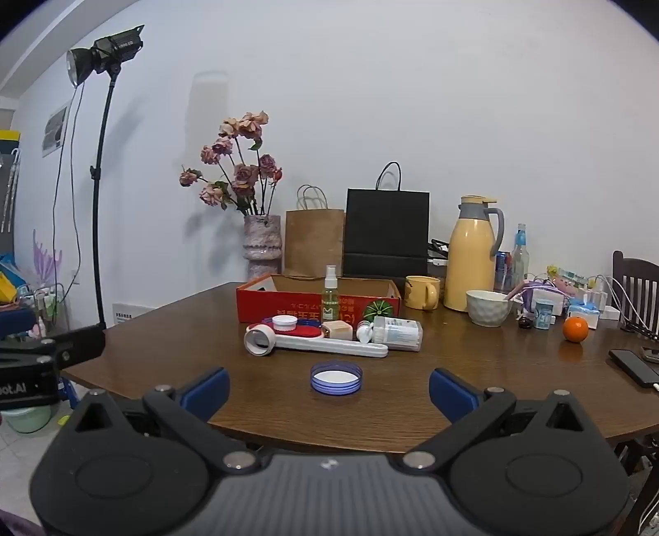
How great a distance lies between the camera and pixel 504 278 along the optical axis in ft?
2.821

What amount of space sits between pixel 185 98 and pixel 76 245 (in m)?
1.046

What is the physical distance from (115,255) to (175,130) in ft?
2.201

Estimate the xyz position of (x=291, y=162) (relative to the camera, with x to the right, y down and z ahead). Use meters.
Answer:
(-0.140, -0.477, 1.008)

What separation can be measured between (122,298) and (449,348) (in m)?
1.472

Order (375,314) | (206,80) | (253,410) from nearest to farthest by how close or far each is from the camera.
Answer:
(253,410), (375,314), (206,80)

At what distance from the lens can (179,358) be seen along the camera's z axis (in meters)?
0.433

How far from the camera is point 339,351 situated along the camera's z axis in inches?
18.85

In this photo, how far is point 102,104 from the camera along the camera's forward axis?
1.096 m

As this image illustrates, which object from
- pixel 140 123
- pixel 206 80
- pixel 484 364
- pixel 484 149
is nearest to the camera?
pixel 484 364

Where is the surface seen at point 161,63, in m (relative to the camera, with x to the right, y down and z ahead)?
(-0.832, -1.151, 0.998)

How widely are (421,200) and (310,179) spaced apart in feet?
1.290

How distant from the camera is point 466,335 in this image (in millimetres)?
585

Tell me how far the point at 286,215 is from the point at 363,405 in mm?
820

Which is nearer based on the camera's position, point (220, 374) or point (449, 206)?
point (220, 374)

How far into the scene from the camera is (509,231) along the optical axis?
0.914 m

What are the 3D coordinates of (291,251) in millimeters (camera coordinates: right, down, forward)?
(-133, -156, 1024)

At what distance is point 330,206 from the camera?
1.016 metres

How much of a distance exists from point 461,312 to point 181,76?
4.865ft

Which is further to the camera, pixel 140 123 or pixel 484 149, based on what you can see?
pixel 140 123

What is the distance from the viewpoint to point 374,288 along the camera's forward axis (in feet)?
2.649

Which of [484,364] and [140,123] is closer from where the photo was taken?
[484,364]

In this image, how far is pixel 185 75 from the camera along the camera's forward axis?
998 mm
